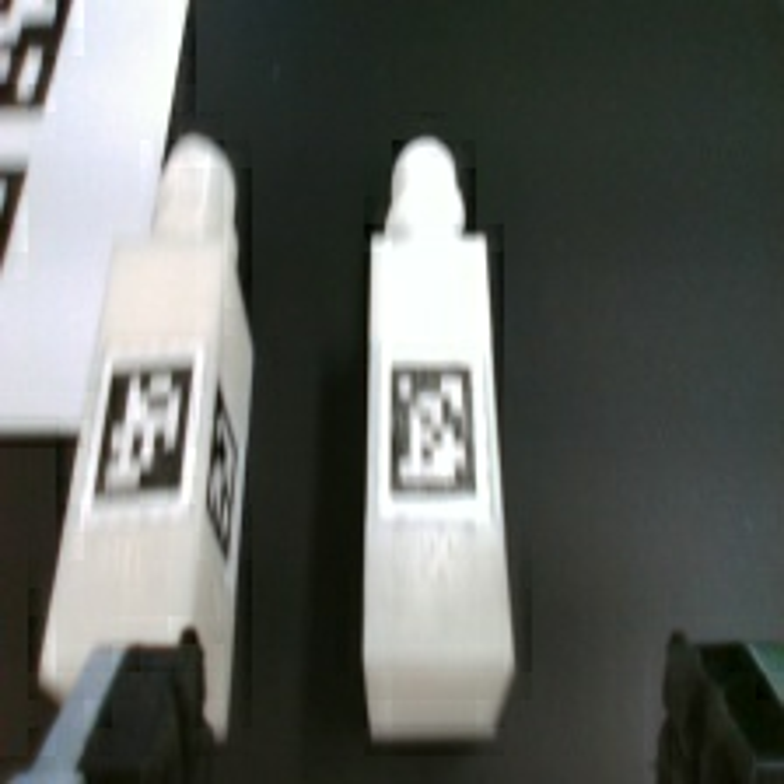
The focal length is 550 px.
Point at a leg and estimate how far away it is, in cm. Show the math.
Pixel: (432, 439)
Opposite edges: (369, 439), (495, 439)
Apparent span = 495 - 369 = 126 px
Real span ≈ 2.8 cm
Distance = focal length * real span / apparent span = 550 * 2.8 / 126 = 12.2 cm
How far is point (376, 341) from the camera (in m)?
0.132
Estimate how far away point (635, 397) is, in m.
0.166
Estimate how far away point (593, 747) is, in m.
0.135
